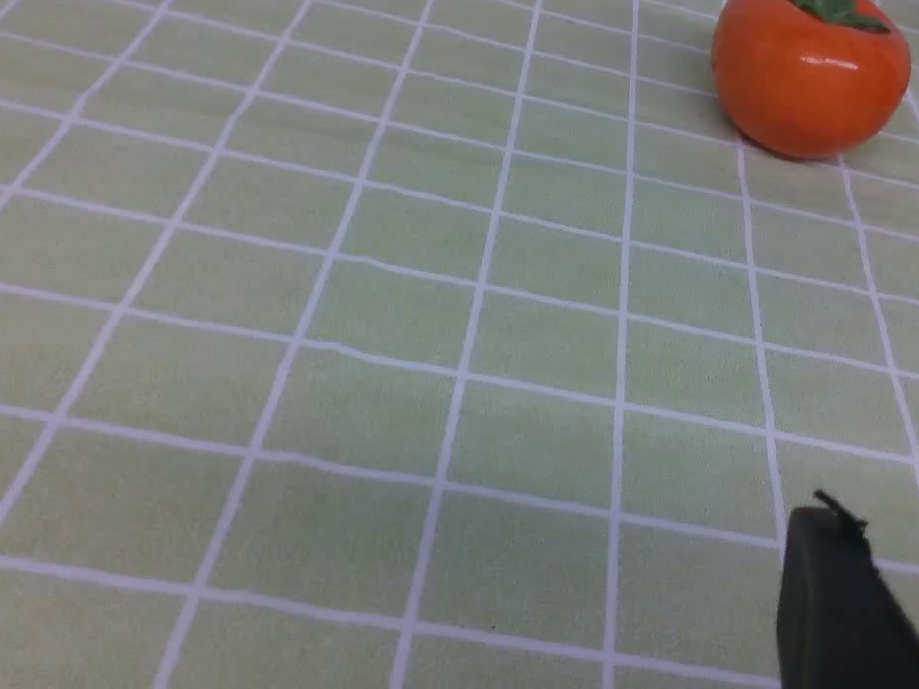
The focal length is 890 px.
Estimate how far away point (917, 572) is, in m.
0.25
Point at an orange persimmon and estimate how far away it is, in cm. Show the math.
Position in the image: (811, 51)
Opposite edges: (713, 68), (909, 68)
Size in the image = 909 - 713 = 196 px
Actual size: about 7.6 cm
Depth = focal length * actual size / size in the image = 890 * 7.6 / 196 = 34.5 cm
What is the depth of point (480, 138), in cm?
33.7
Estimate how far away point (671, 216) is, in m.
0.33
